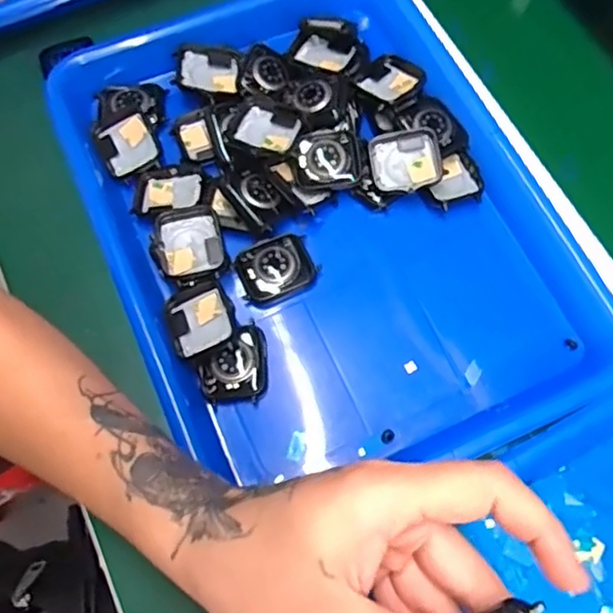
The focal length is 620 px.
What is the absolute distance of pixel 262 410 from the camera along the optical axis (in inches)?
13.80

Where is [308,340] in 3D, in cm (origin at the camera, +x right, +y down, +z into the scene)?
(0.2, 2.0, 36.2)

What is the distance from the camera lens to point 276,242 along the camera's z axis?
0.375 meters

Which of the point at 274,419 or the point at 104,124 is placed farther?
the point at 104,124

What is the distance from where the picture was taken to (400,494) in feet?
0.690

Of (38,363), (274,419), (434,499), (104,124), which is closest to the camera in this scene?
(434,499)

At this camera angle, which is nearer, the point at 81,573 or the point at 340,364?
the point at 340,364

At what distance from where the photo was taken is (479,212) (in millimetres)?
385

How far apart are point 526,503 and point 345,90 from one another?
28.0cm

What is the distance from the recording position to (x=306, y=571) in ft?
0.686

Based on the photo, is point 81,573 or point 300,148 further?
point 81,573

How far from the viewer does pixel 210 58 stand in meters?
0.415

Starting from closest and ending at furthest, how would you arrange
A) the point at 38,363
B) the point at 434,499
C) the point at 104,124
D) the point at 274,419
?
the point at 434,499
the point at 38,363
the point at 274,419
the point at 104,124

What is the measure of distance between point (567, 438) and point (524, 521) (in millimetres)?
133

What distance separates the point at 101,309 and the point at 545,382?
1.238 feet

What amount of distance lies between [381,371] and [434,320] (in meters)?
0.045

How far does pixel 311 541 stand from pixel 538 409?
168 millimetres

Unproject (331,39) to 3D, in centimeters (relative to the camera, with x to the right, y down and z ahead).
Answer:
(1.7, -18.1, 42.0)

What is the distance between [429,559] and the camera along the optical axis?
8.88 inches

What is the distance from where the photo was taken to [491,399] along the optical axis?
13.65 inches

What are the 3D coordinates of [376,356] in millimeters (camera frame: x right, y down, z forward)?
(40, 29, 359)

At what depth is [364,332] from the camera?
0.364 meters

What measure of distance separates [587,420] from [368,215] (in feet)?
0.571
